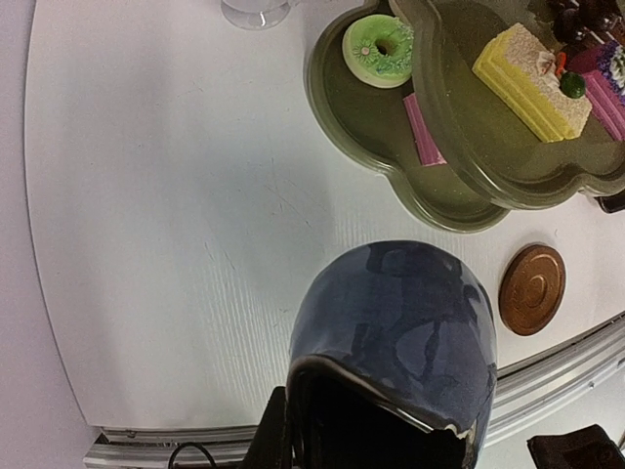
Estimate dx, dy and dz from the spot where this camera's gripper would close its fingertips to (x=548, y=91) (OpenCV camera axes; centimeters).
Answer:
(12.4, -12.2, 3.3)

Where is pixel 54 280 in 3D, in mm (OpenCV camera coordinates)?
(-245, 51, 262)

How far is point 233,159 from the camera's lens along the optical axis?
0.272 m

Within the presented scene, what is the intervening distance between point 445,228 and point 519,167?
13.1 cm

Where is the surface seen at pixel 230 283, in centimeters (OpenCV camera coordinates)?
(-6.3, 4.8, 28.3)

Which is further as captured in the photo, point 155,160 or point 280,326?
point 280,326

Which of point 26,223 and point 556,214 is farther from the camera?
point 556,214

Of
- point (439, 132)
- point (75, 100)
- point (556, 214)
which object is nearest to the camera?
point (439, 132)

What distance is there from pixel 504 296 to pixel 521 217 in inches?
3.52

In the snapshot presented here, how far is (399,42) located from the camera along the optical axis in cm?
24.4

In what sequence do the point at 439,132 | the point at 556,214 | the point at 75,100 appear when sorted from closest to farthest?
the point at 439,132
the point at 75,100
the point at 556,214

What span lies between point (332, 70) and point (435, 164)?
4.77 inches

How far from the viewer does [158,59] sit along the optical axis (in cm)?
25.3

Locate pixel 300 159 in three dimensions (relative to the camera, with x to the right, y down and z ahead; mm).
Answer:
(-2, -59, 279)

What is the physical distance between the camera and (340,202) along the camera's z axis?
28.7cm

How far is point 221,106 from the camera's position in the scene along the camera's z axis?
26.6cm

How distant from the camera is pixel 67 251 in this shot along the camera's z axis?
261 millimetres

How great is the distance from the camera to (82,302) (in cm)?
26.8

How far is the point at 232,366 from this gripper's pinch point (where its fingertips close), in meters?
0.223

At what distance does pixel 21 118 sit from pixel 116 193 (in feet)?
0.476

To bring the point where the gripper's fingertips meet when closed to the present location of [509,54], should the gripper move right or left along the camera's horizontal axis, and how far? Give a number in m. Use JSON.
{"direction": "right", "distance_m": 0.100}

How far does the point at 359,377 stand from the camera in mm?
73

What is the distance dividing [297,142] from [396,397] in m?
0.238

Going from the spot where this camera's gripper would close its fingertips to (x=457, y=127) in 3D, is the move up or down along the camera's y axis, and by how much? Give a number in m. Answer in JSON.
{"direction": "up", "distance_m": 0.102}

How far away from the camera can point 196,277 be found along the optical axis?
0.279m

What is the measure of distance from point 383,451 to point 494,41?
0.189m

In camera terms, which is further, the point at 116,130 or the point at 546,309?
the point at 546,309
